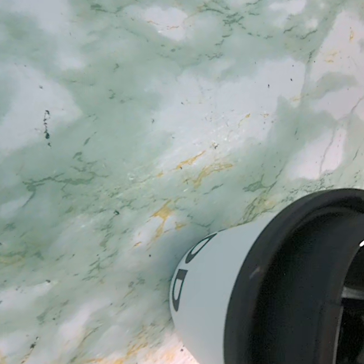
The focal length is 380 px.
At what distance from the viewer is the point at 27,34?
199mm

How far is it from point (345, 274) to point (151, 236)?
0.13 m

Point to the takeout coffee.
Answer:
[204, 297]

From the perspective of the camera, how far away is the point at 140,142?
0.21m

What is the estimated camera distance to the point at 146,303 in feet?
0.66

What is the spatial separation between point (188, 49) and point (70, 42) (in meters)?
0.06

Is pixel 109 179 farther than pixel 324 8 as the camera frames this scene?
No

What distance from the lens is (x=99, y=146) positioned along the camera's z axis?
0.666 ft

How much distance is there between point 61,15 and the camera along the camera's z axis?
0.20 meters

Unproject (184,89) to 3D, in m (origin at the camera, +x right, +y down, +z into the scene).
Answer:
(0.004, -0.047, 0.217)

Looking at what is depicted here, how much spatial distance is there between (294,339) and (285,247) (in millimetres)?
26

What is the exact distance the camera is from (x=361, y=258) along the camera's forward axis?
0.10 m

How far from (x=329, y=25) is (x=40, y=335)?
0.24m

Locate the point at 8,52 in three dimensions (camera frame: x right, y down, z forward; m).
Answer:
(-0.070, -0.051, 0.197)

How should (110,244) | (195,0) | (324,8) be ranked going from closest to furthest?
1. (110,244)
2. (195,0)
3. (324,8)

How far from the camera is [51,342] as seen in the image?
19.1cm

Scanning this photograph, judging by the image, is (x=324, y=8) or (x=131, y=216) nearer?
(x=131, y=216)

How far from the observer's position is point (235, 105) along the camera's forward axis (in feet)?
0.74
